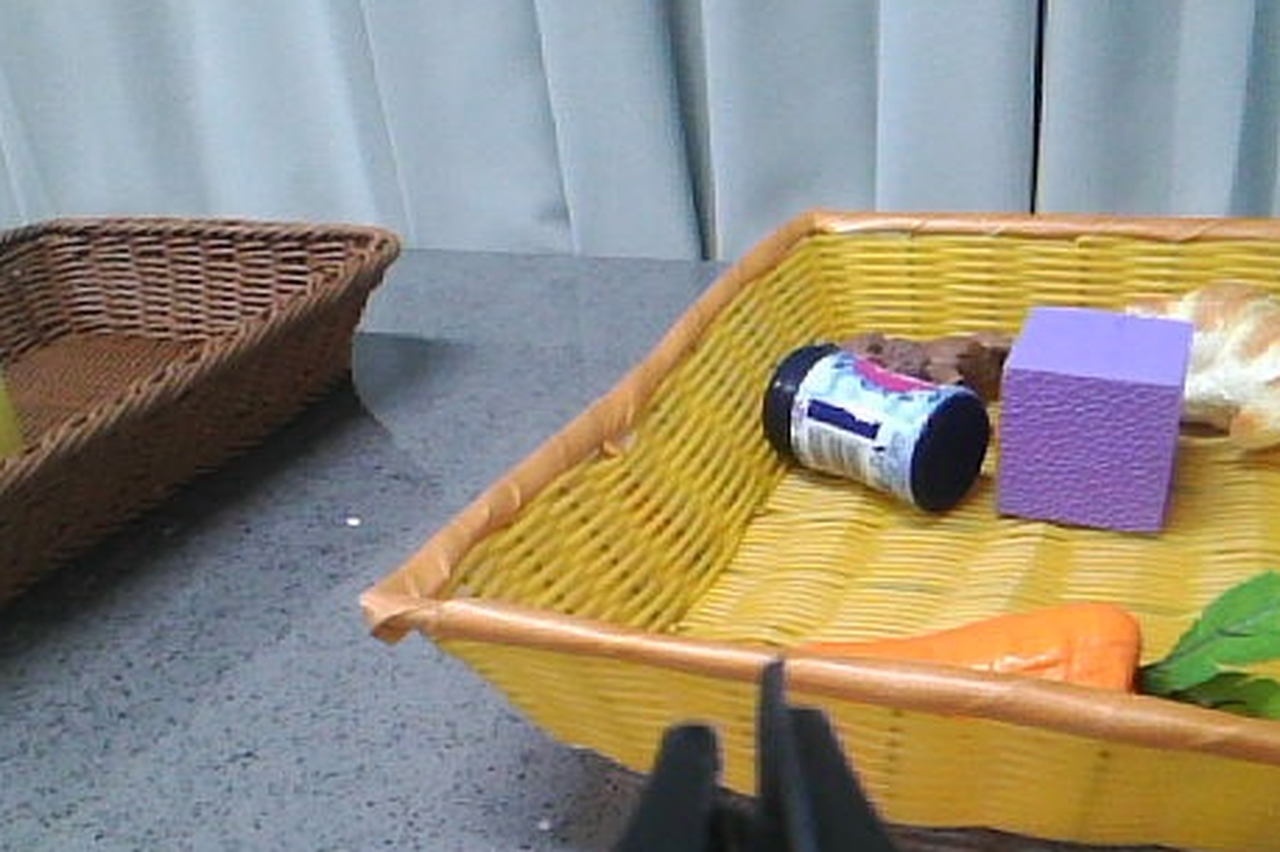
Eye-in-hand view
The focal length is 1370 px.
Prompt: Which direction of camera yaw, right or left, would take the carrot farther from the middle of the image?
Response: Left

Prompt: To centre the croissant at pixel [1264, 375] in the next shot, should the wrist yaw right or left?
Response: Right

